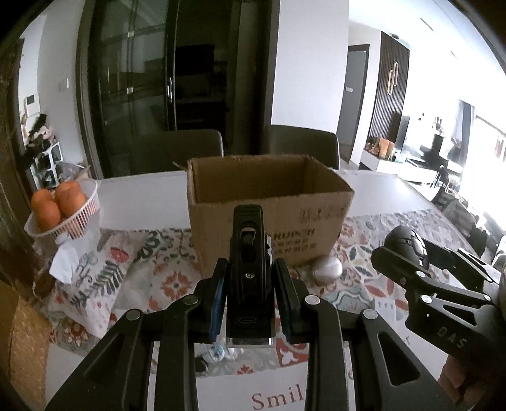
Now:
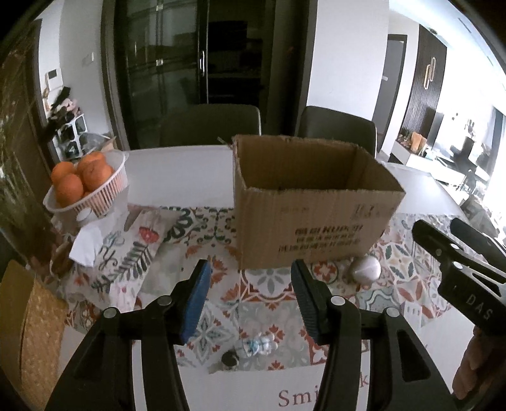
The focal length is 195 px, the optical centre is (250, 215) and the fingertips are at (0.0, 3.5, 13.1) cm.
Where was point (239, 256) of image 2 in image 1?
[201, 270]
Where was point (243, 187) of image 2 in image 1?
[192, 203]
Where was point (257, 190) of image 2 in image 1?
[204, 204]
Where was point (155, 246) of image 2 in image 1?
[125, 265]
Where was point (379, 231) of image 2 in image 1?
[335, 232]
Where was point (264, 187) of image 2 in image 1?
[210, 201]
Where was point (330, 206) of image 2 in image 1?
[274, 213]
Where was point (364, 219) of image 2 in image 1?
[314, 222]
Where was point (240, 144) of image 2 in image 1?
[196, 166]
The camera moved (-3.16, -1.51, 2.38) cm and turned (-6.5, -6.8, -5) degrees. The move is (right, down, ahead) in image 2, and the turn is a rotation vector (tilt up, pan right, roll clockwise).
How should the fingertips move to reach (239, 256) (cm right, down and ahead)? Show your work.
In image 1: (201, 270)
Lens distortion: too large to triangulate
Depth ≈ 26.6 cm
Right of the camera ≈ -1.6 cm
Down from the camera ≈ 5.8 cm
From the fingertips = (right, down, depth) - fingertips = (-1.6, 5.8, 26.6) - (0.0, 3.5, 13.1) = (-1.6, 2.3, 13.5) cm
Between the fingers? no
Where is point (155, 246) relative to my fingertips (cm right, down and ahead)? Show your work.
In image 1: (125, 265)
Lens distortion: too large to triangulate
Depth ≈ 27.9 cm
Right of the camera ≈ -15.1 cm
Down from the camera ≈ 4.9 cm
From the fingertips = (right, down, depth) - fingertips = (-15.1, 4.9, 27.9) - (0.0, 3.5, 13.1) = (-15.1, 1.4, 14.8) cm
Between the fingers? no
